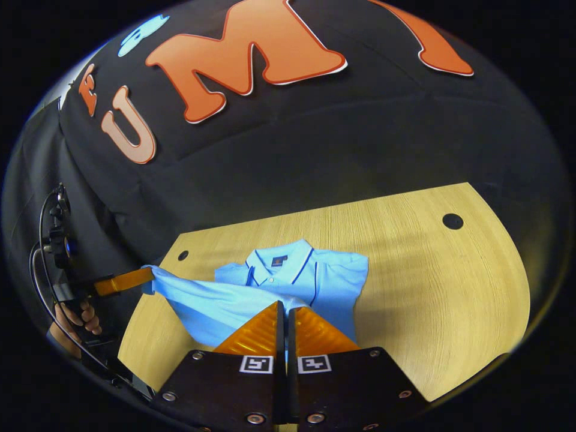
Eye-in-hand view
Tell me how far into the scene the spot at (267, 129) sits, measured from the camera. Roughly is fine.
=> 13 inches.
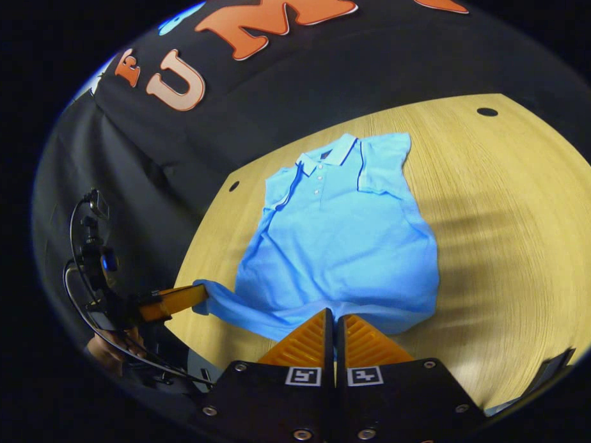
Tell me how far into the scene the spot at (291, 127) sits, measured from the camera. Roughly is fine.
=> 24 inches.
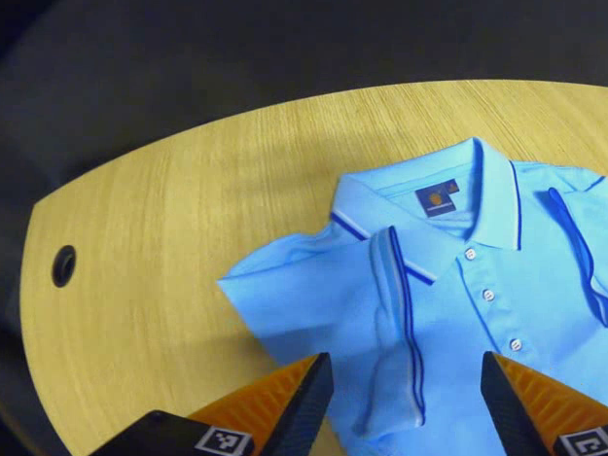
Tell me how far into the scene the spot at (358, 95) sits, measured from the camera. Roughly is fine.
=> 13 inches.
